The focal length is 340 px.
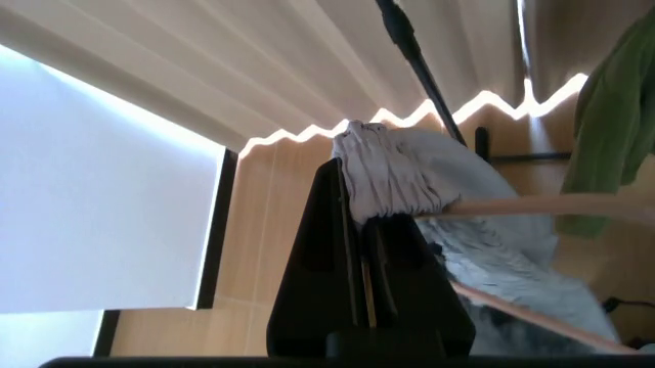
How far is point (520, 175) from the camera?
40.94 inches

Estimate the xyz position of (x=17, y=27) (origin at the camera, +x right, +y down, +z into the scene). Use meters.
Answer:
(-0.768, -0.394, 0.832)

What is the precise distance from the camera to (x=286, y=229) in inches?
60.29

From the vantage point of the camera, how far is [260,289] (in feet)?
5.107

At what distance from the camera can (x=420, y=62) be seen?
51.7 cm

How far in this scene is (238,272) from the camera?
1.657 meters

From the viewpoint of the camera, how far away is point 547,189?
0.992 m

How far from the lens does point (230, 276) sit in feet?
5.527

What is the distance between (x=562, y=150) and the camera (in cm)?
99.0

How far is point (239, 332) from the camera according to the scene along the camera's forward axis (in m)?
1.564
